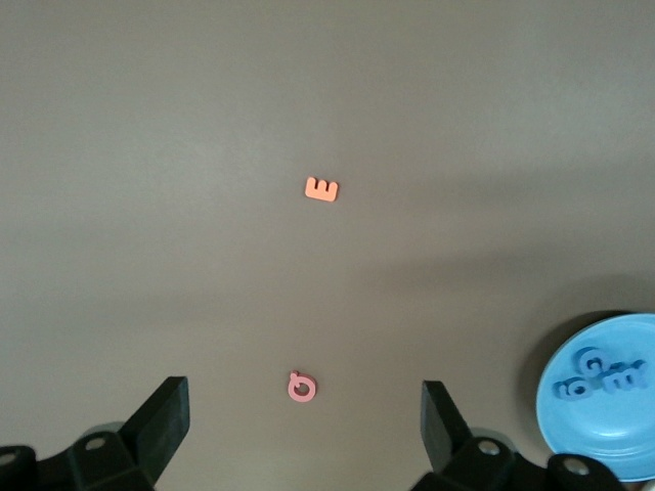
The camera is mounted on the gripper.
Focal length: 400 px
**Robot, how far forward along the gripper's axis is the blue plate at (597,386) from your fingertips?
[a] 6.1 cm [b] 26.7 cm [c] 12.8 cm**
b

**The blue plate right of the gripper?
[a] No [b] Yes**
b

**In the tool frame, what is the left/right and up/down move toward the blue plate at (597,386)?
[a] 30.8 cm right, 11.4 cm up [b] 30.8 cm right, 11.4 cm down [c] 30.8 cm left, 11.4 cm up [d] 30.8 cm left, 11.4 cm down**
b

